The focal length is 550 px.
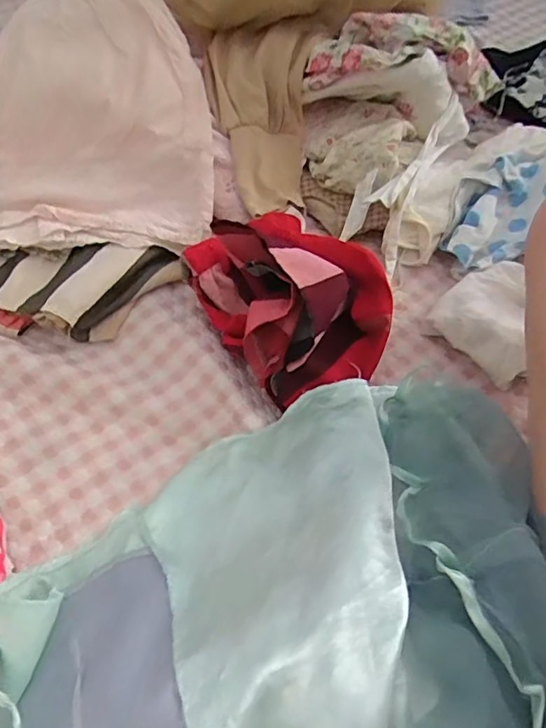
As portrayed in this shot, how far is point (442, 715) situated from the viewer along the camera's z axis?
308 millimetres

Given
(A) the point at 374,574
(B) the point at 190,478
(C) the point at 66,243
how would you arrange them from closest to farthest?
(A) the point at 374,574
(B) the point at 190,478
(C) the point at 66,243

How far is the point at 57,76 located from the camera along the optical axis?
599 mm

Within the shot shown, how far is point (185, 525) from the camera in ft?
1.467

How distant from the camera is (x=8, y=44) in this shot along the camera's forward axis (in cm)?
59.4

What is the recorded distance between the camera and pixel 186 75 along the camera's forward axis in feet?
2.045

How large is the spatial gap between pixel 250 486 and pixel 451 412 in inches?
8.54

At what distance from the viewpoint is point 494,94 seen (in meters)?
0.800

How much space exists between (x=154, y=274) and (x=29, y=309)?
0.439ft

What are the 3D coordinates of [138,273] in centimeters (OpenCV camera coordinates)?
(-15.5, -10.4, 62.7)

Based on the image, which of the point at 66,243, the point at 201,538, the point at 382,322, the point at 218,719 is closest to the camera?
the point at 218,719

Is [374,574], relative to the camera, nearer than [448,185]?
Yes

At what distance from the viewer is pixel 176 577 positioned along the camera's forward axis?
413 mm

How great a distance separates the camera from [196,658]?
1.105ft

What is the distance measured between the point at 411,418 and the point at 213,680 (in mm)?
299

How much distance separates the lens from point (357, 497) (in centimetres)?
39.8

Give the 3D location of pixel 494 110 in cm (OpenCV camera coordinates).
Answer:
(33.8, -38.7, 83.3)

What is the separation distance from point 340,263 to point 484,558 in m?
0.294

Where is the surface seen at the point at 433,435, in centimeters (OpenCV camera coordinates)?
(15.1, 6.7, 51.5)

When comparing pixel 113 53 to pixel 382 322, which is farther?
pixel 113 53

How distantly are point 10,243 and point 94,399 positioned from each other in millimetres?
208

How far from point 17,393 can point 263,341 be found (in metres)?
0.254
